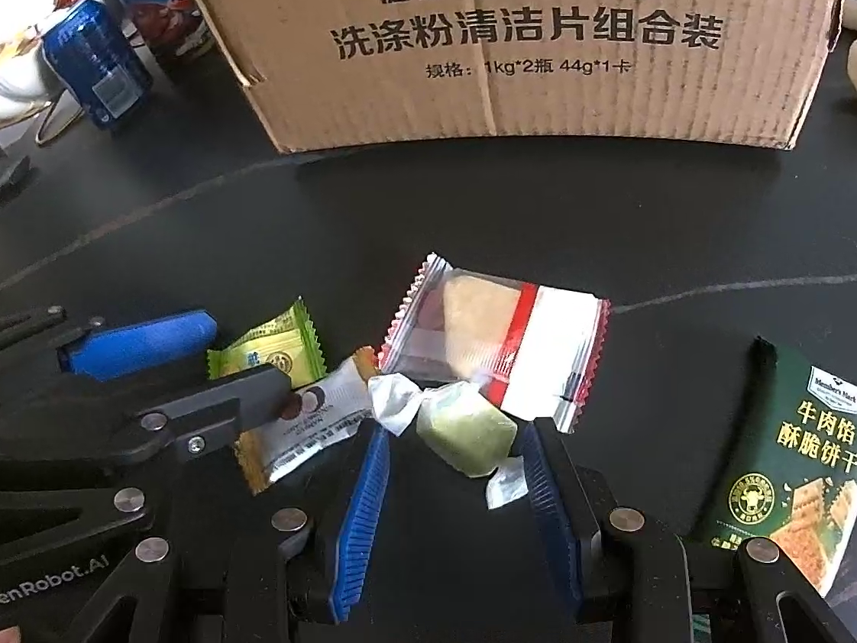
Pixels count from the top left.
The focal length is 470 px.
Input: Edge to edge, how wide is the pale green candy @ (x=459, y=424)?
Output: 2.8 centimeters
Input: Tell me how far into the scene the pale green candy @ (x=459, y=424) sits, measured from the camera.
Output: 12.2 centimeters
